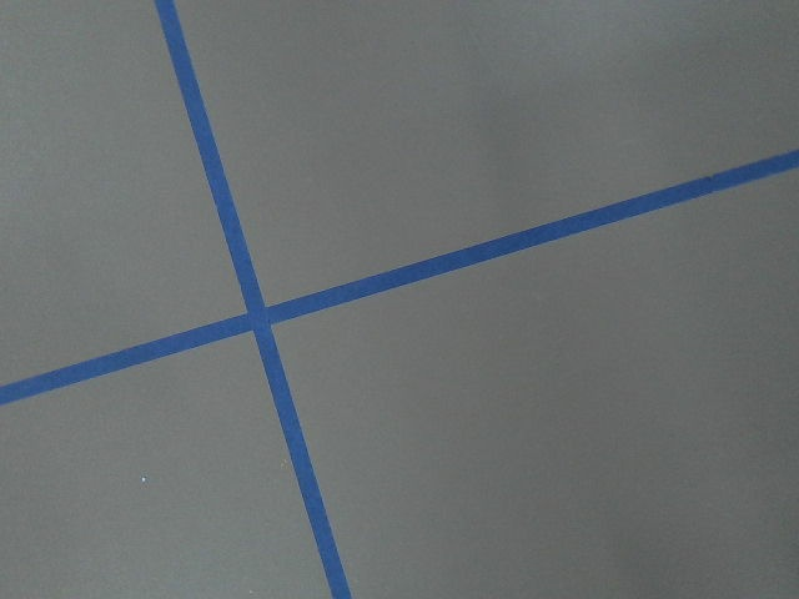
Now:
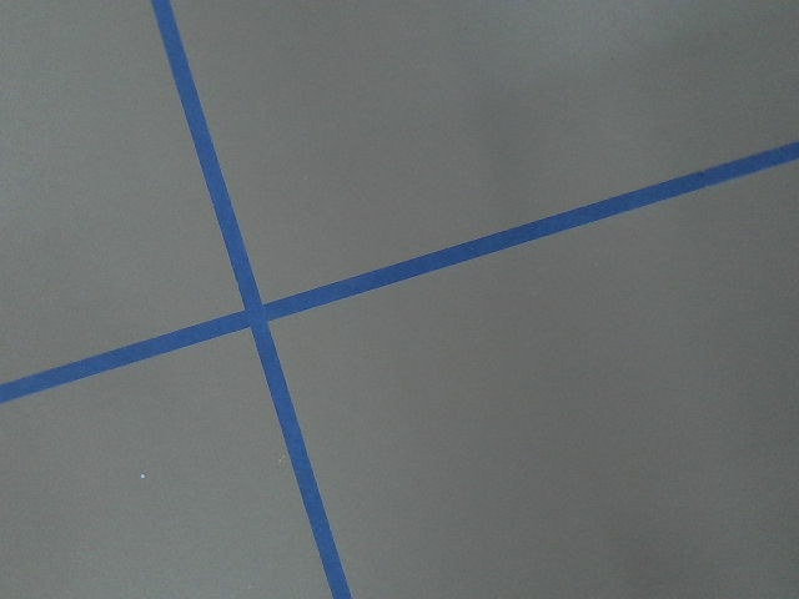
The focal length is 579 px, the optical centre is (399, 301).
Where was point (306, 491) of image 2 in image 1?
[308, 495]
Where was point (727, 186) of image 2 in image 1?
[735, 191]
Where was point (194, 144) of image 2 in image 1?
[197, 144]
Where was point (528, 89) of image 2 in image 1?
[535, 91]
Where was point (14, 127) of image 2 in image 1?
[15, 126]
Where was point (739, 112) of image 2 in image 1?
[748, 117]
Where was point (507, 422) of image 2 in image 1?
[511, 427]
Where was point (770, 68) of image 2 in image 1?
[780, 72]
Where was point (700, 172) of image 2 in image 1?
[708, 177]
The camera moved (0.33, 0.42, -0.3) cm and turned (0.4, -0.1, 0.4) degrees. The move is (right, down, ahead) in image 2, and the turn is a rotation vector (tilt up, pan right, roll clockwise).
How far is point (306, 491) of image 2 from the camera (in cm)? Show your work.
In image 1: (308, 495)
Lens distortion: small
Without the rotation = (308, 495) rotated by (-0.4, 0.1, -0.4) degrees = (310, 500)
Shift in y = 500 - 491 = 9 px, too small to triangulate
Depth ≈ 32.9 cm
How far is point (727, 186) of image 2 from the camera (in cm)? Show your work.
In image 1: (735, 191)
Lens distortion: small
Without the rotation = (735, 191) rotated by (-0.4, 0.1, -0.4) degrees = (735, 193)
Shift in x = 735 - 727 = 8 px, too small to triangulate
Depth ≈ 33.3 cm
